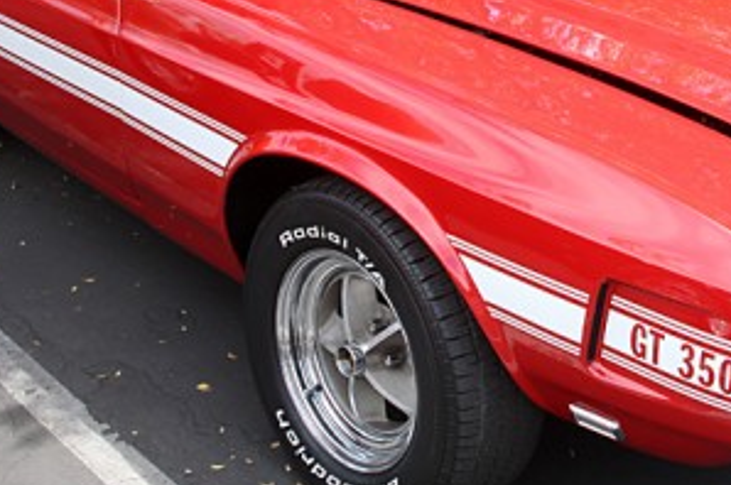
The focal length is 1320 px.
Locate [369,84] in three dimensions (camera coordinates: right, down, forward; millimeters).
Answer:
(8, -323, 2690)

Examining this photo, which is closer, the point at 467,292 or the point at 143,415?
the point at 467,292

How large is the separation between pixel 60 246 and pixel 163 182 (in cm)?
112

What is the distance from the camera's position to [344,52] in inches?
109

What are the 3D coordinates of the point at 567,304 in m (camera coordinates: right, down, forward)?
(0.35, 0.11, 2.29)

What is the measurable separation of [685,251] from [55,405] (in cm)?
186

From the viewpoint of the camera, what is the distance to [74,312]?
3.91m

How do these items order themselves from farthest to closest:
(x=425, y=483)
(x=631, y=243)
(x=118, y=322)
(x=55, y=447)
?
(x=118, y=322) → (x=55, y=447) → (x=425, y=483) → (x=631, y=243)

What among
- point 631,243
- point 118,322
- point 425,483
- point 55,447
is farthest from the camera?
point 118,322

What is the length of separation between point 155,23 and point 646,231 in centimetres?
149

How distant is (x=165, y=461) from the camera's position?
319 cm

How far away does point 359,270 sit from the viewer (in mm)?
2802

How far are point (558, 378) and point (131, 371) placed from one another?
5.11 feet

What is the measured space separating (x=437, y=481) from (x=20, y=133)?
2077mm

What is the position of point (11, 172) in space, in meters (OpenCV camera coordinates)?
(-1.26, -0.26, 4.92)

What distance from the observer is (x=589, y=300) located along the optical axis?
7.41 ft

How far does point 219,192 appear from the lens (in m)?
3.07

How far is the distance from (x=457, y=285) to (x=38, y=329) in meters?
1.72

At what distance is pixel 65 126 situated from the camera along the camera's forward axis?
147 inches

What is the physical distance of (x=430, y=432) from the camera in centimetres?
260

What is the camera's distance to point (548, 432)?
3269 millimetres

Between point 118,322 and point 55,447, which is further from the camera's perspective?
point 118,322
